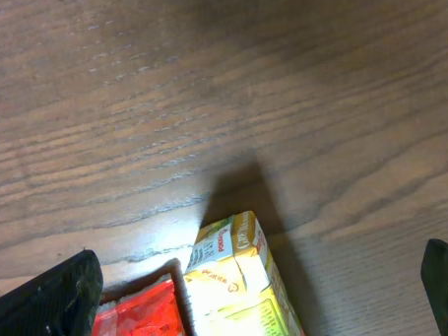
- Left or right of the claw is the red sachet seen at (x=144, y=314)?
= left
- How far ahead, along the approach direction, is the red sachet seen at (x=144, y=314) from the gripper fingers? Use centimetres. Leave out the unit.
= 6.1
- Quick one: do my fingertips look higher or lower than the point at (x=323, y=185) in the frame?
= lower
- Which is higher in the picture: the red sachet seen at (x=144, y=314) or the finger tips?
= the finger tips
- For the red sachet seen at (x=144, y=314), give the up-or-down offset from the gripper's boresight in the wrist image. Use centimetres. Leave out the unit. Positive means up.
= -9.3
